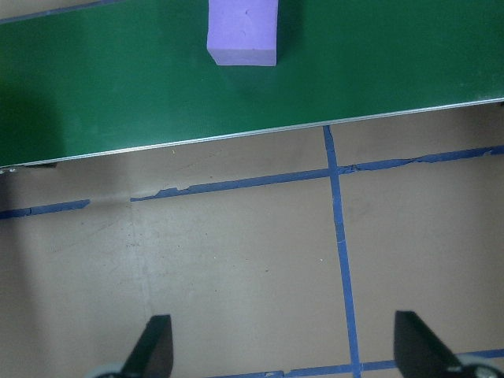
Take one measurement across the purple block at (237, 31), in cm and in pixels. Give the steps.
Real size ~ 5.8 cm
Endpoints: (208, 31), (276, 33)
Size in pixels = sqrt((276 - 208)**2 + (33 - 31)**2) = 68 px
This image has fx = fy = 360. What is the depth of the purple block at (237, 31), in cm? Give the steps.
Distance = focal length * real size / size in pixels = 360 * 5.8 / 68 = 30.7 cm
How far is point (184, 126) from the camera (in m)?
0.37
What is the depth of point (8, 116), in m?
0.38
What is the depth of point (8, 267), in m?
0.47
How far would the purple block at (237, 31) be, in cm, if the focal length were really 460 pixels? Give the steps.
Distance = focal length * real size / size in pixels = 460 * 5.8 / 68 = 39.2 cm
